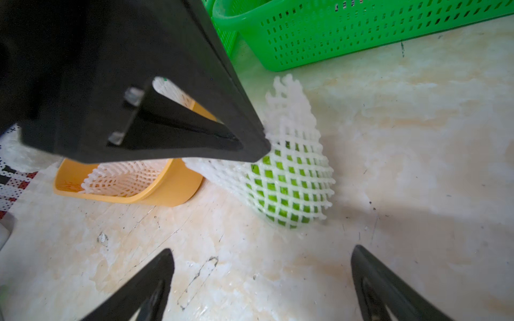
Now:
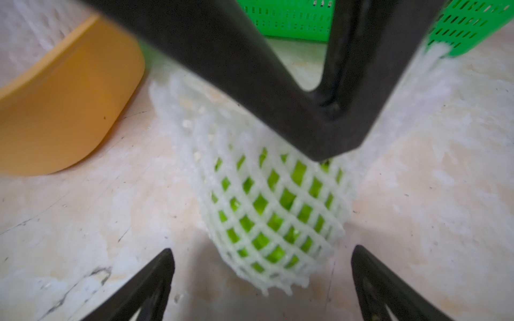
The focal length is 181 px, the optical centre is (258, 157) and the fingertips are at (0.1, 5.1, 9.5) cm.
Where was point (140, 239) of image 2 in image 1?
[230, 240]
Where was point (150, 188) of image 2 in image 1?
[231, 207]
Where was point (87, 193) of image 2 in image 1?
[200, 213]
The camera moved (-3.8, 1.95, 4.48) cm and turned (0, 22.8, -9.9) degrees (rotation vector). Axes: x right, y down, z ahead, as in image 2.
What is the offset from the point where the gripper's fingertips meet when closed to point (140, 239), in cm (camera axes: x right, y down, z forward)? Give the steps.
Match in image 1: (230, 240)
Lens distortion: small, but non-square pixels can throw off triangulation
Depth ≈ 11.7 cm
Right of the camera ≈ -7.7 cm
Down from the camera ≈ 4.9 cm
From the fingertips = (right, down, depth) - fingertips = (-7.7, 4.9, 11.7) - (0.1, 5.1, 9.5) = (-7.8, -0.2, 2.2) cm
Between the fingers? no
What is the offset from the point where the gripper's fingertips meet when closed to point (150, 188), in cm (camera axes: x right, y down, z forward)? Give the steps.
Match in image 1: (231, 207)
Lens distortion: small, but non-square pixels can throw off triangulation
Depth ≈ 13.3 cm
Right of the camera ≈ -8.0 cm
Down from the camera ≈ 2.1 cm
From the fingertips = (right, down, depth) - fingertips = (-8.0, 2.1, 13.3) - (0.1, 5.1, 9.5) = (-8.1, -3.0, 3.8) cm
Between the fingers? no
